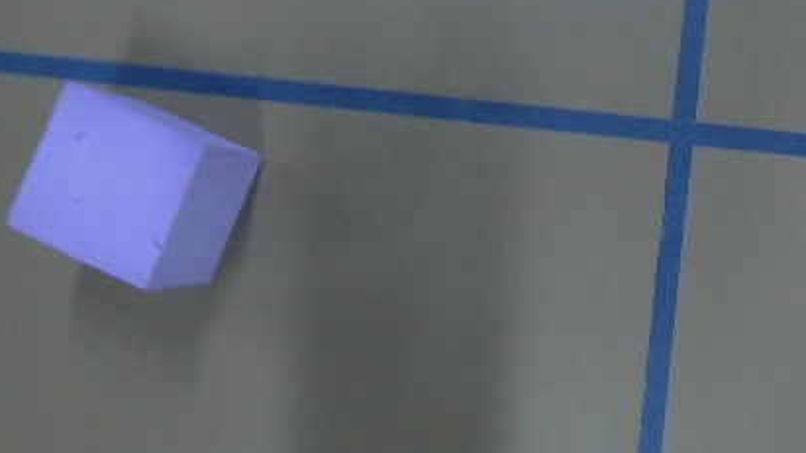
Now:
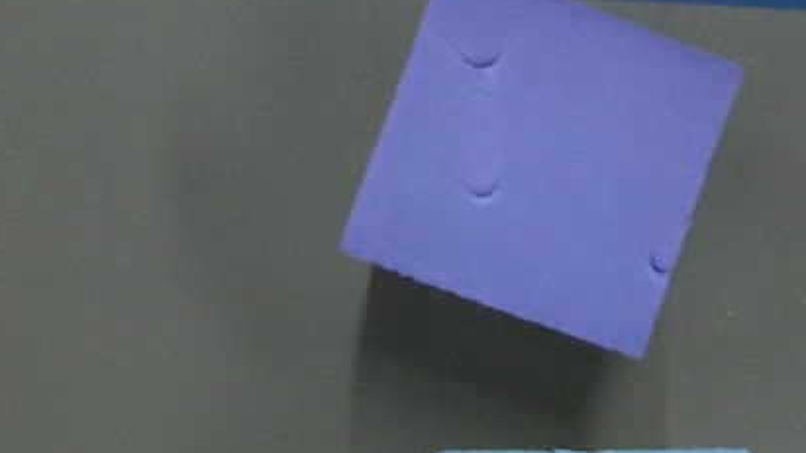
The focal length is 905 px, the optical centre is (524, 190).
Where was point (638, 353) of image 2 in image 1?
[144, 287]
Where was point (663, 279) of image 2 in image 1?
[159, 250]
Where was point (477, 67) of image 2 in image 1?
[77, 138]
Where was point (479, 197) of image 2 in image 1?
[74, 204]
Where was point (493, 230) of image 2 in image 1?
[78, 220]
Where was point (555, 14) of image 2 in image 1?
[117, 114]
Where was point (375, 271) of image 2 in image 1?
hidden
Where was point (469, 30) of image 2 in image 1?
[75, 120]
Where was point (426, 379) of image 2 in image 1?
[111, 311]
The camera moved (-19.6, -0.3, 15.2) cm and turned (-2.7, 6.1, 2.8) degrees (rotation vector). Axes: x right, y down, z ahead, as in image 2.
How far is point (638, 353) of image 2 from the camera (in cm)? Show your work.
Match in image 1: (144, 287)
Lens distortion: small
With the camera's turn undone = (144, 287) rotated by (2.7, -6.1, -2.8) degrees = (32, 270)
Parallax in x = 32 - 638 = -606 px
Pixels from centre = 32 - 524 = -492 px
Depth = (focal length * move right - pixels from centre * move ahead) / parallax = (905 * (-19.6) - (-492) * 15.2) / (-606) = (-17738 - (-7478.4)) / (-606) = -10259.6 / (-606) = 16.9 cm
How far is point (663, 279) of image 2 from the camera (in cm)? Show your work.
Match in image 1: (159, 250)
Lens distortion: small
With the camera's turn undone = (159, 250) rotated by (2.7, -6.1, -2.8) degrees = (45, 230)
Parallax in x = 45 - 663 = -618 px
Pixels from centre = 45 - 524 = -479 px
Depth = (focal length * move right - pixels from centre * move ahead) / parallax = (905 * (-19.6) - (-479) * 15.2) / (-618) = (-17738 - (-7280.8)) / (-618) = -10457.2 / (-618) = 16.9 cm
